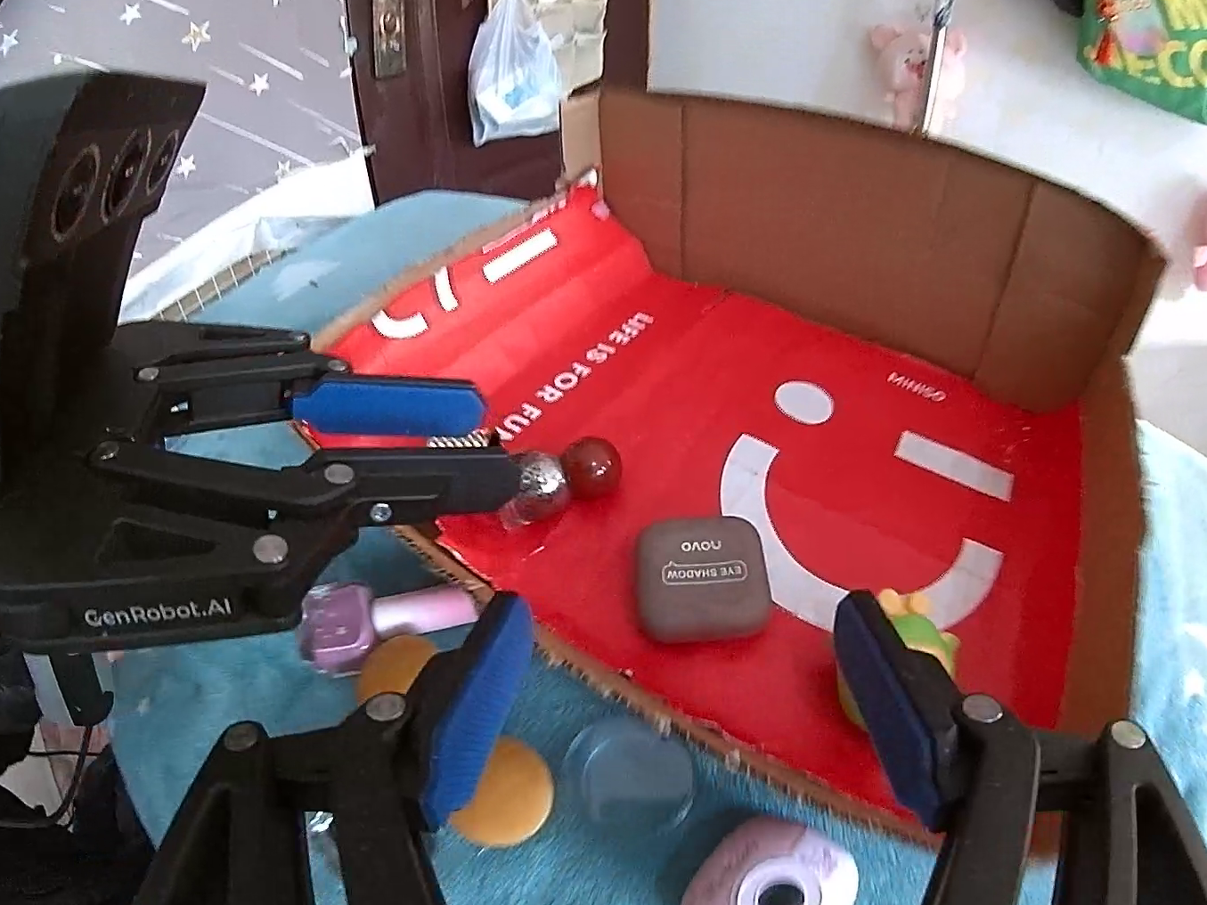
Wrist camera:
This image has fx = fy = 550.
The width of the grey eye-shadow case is 0.048 m.
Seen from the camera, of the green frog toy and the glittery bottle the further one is the glittery bottle.
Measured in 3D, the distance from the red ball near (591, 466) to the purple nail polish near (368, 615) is 0.109 m.
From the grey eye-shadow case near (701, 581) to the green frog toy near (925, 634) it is 0.079 m.
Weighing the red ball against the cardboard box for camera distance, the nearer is the red ball.
